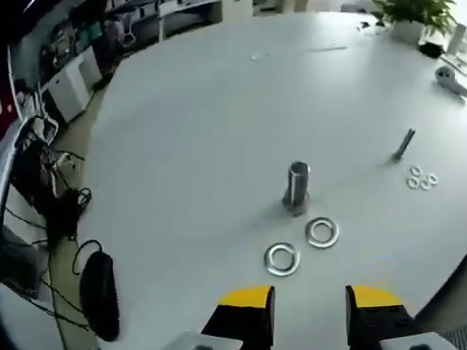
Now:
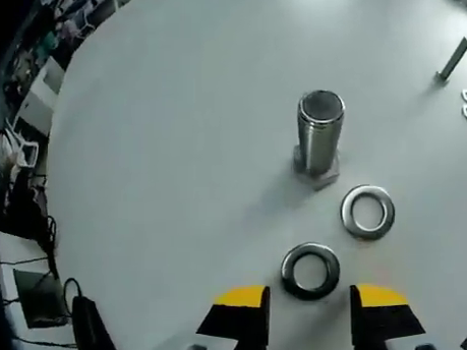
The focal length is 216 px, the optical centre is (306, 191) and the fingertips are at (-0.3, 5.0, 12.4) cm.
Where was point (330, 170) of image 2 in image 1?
[302, 205]
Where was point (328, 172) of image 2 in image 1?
[301, 206]
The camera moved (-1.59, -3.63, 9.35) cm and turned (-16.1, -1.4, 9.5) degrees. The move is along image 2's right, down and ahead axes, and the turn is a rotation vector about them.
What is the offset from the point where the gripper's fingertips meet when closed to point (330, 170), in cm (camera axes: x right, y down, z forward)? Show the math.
Same point in image 1: (302, 205)
Lens distortion: small
With the camera's turn undone = (302, 205) rotated by (16.1, 1.4, -9.5) degrees = (305, 144)
Disparity in y = 144 - 170 = -26 px
Pixels from centre = 144 - 191 = -47 px
Depth = (focal length * move down - pixels from centre * move ahead) / disparity = (216 * (-3.63) - (-47) * 9.35) / (-26) = (-784.08 - (-439.45)) / (-26) = -344.63 / (-26) = 13.3 cm
Right of the camera = (x - centre x) * depth / focal length = (330 - 306) * 13.3 / 216 = 1.5 cm
Down from the camera = (y - centre y) * depth / focal length = (170 - 191) * 13.3 / 216 = -1.3 cm
From the fingertips = (right, down, depth) - fingertips = (1.5, -1.3, 13.3) - (-0.3, 5.0, 12.4) = (1.8, -6.3, 0.9) cm
Between the fingers? no
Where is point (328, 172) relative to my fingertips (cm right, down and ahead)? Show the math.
Same point in image 1: (301, 206)
Lens distortion: small
With the camera's turn undone = (301, 206) rotated by (16.1, 1.4, -9.5) degrees = (304, 145)
Disparity in y = 145 - 172 = -27 px
Pixels from centre = 145 - 191 = -46 px
Depth = (focal length * move down - pixels from centre * move ahead) / disparity = (216 * (-3.63) - (-46) * 9.35) / (-27) = (-784.08 - (-430.1)) / (-27) = -353.98 / (-27) = 13.1 cm
Right of the camera = (x - centre x) * depth / focal length = (328 - 306) * 13.1 / 216 = 1.3 cm
Down from the camera = (y - centre y) * depth / focal length = (172 - 191) * 13.1 / 216 = -1.2 cm
From the fingertips = (right, down, depth) - fingertips = (1.3, -1.2, 13.1) - (-0.3, 5.0, 12.4) = (1.6, -6.2, 0.7) cm
Between the fingers? no
